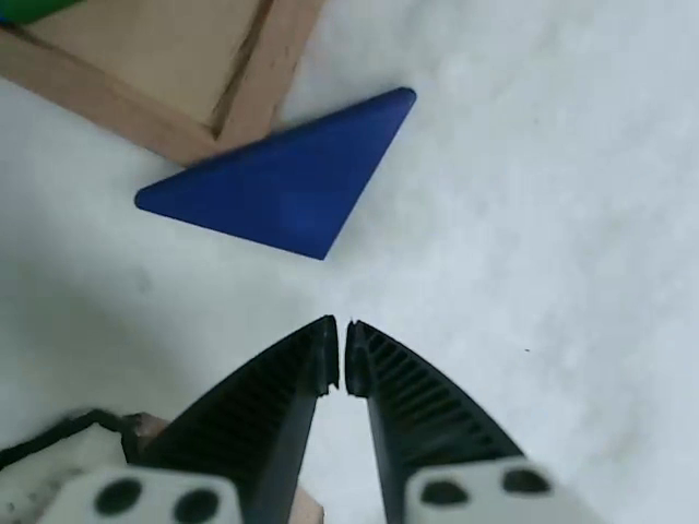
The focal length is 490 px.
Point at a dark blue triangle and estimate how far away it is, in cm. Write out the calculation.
Position in the image: (285, 191)
Edges: (270, 136), (316, 258)
Apparent size = sqrt((316 - 270)^2 + (258 - 136)^2) = 130 px
True size ≈ 3.9 cm
Distance = focal length * true size / apparent size = 490 * 3.9 / 130 = 14.7 cm
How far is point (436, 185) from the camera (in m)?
0.150
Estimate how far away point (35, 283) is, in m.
0.162
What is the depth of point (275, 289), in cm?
16.4
